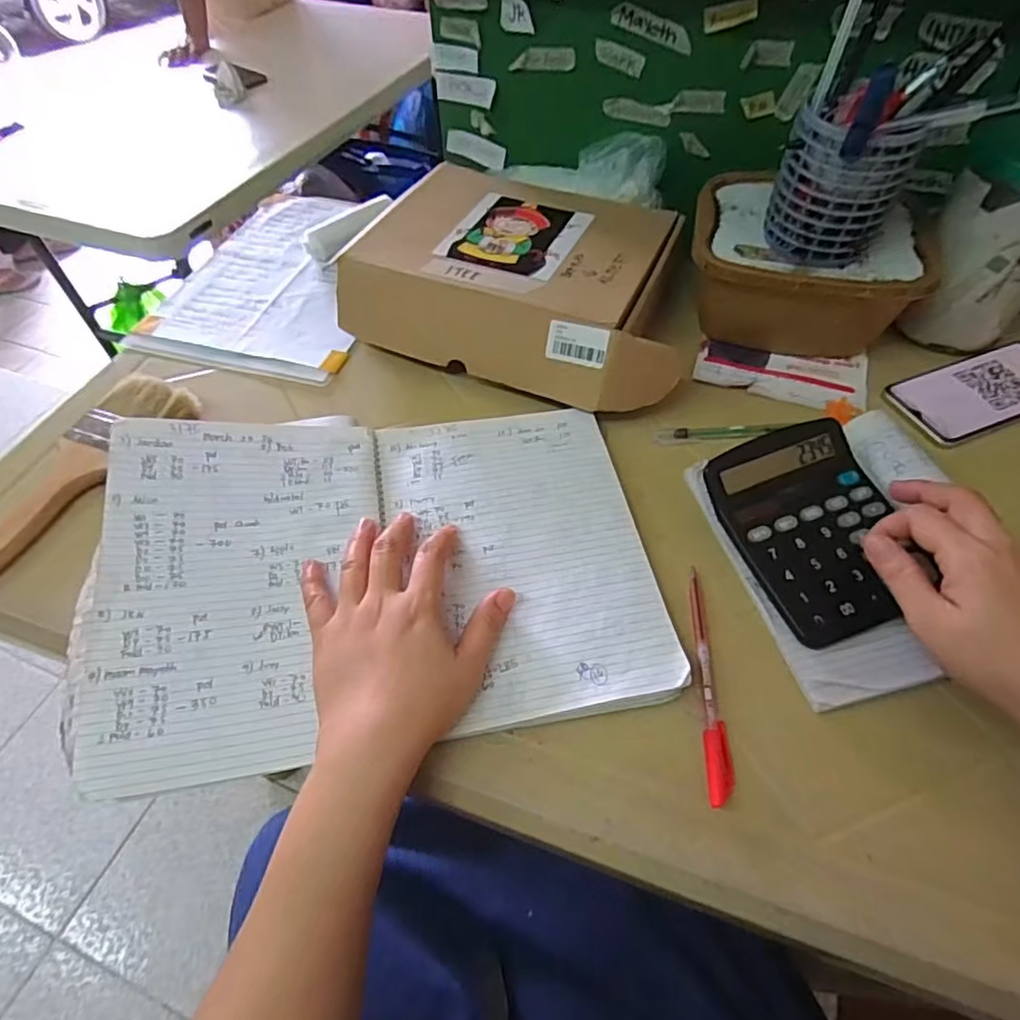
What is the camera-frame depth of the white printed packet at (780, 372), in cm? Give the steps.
Opposite edges: (692, 371), (867, 385)
True size across the view ≈ 16.0 cm
Size in pixels = √((867 − 692)² + (385 − 371)²) = 176 px
Focal length ≈ 610 px
Depth = focal length × true size / size in pixels = 610 × 16.0 / 176 = 55.5 cm
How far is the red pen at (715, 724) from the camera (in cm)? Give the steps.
Opposite edges: (696, 572), (722, 808)
True size across the view ≈ 14.9 cm
Size in pixels = √((722 − 696)² + (808 − 572)²) = 237 px
Depth = focal length × true size / size in pixels = 610 × 14.9 / 237 = 38.4 cm
